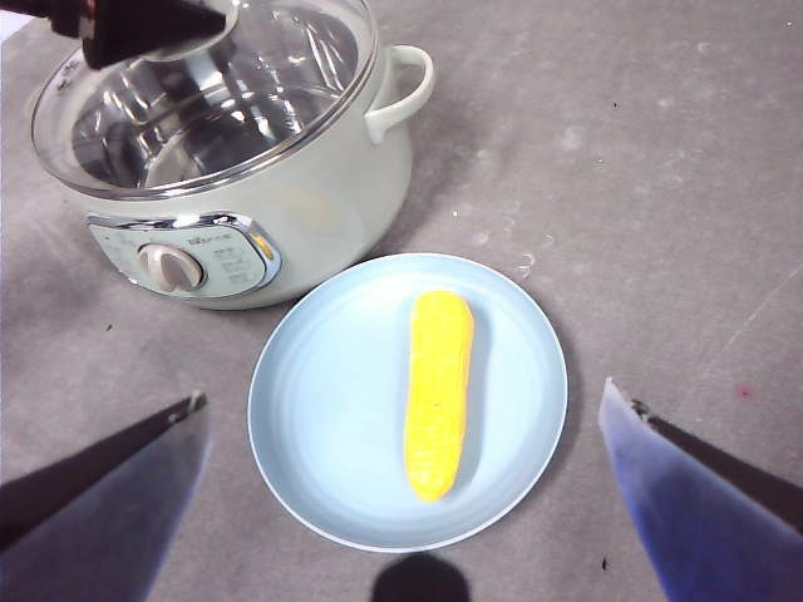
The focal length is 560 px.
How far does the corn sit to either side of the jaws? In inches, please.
My estimate is 0.7 in to the right.
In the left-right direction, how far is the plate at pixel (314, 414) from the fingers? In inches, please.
Something like 2.5 in to the left.
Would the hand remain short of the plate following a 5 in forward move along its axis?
yes
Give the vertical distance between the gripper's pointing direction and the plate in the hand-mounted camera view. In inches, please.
I'd say 5.2 in down.
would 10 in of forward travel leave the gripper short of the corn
no
